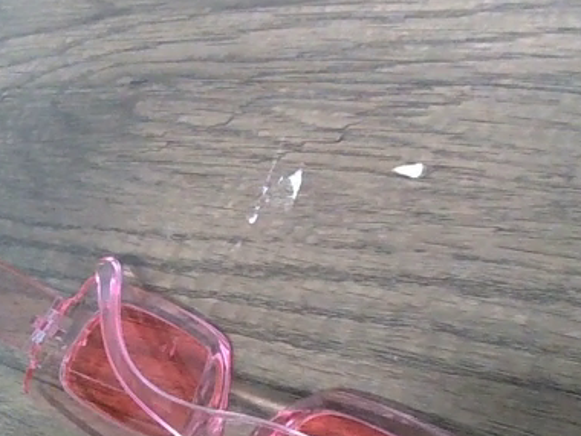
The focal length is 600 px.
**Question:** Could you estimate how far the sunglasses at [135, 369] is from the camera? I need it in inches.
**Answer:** 7.1in

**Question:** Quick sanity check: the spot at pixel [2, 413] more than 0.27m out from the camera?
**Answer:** no

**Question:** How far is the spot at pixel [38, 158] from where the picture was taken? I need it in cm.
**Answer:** 24.7cm

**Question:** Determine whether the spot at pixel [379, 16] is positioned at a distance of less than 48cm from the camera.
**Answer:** yes

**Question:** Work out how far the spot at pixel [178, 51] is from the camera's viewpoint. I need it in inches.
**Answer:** 9.8in

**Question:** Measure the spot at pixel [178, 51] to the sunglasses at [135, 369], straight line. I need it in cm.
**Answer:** 13.2cm

